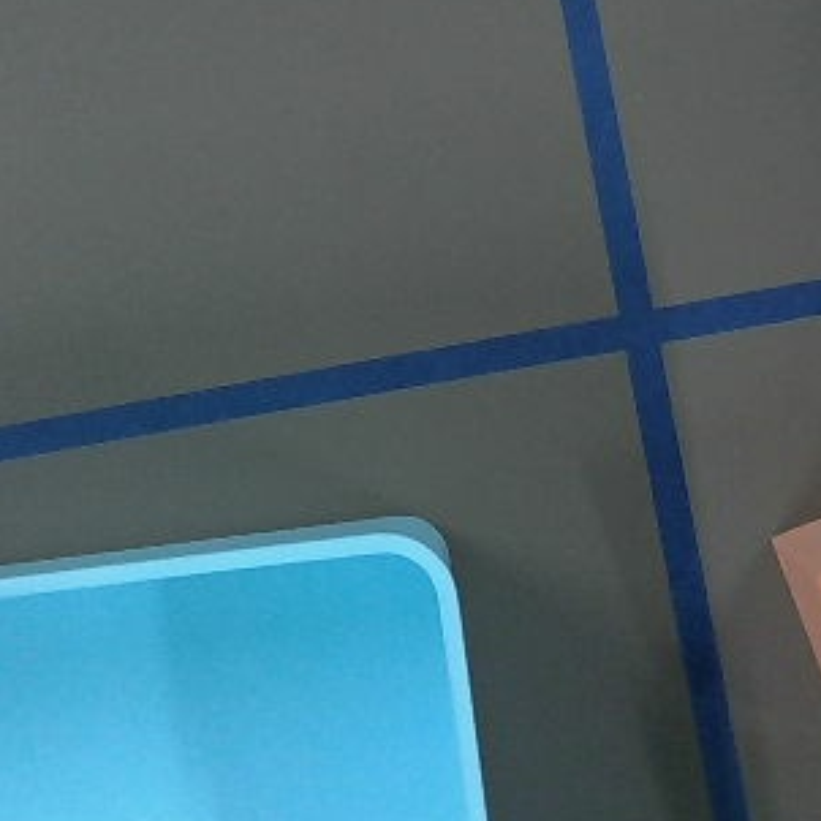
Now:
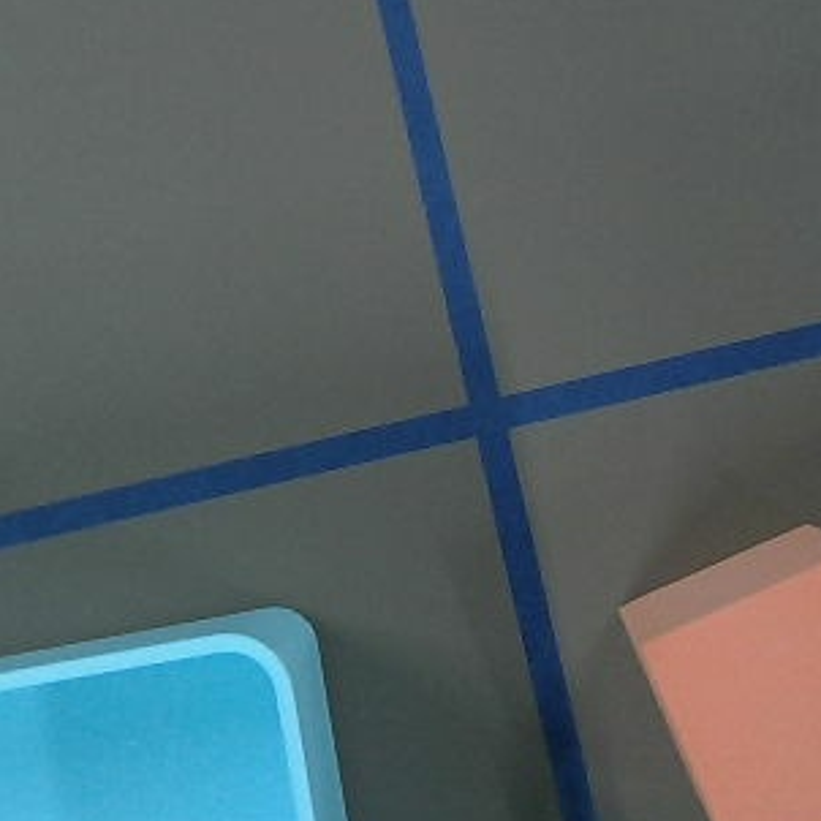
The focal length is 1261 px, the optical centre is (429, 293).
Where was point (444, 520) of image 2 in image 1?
[587, 435]
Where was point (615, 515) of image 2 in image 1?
[772, 440]
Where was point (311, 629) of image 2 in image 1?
[443, 540]
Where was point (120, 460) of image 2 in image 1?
[247, 354]
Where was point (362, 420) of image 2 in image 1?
[505, 325]
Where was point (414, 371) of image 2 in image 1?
[563, 275]
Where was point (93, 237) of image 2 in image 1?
[227, 118]
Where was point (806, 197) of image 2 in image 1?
out of view
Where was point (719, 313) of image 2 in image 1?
out of view
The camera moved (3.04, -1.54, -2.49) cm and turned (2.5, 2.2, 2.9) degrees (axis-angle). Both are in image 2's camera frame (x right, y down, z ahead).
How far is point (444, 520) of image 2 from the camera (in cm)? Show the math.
Same point in image 1: (587, 435)
Lens distortion: small
Without the rotation = (587, 435) rotated by (-2.5, -2.2, -2.9) degrees = (547, 483)
Disparity in x = 547 − 444 = 103 px
Pixels from centre = 547 − 429 = 118 px
Depth = (focal length × move right − pixels from centre × move ahead) / disparity = (1261 × 3.04 − 118 × (-2.49)) / 103 = (3833.44 − (-293.82)) / 103 = 4127.26 / 103 = 40.1 cm
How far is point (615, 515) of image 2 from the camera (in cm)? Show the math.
Same point in image 1: (772, 440)
Lens distortion: small
Without the rotation = (772, 440) rotated by (-2.5, -2.2, -2.9) degrees = (731, 478)
Disparity in x = 731 − 615 = 116 px
Pixels from centre = 731 − 429 = 302 px
Depth = (focal length × move right − pixels from centre × move ahead) / disparity = (1261 × 3.04 − 302 × (-2.49)) / 116 = (3833.44 − (-751.98)) / 116 = 4585.42 / 116 = 39.5 cm
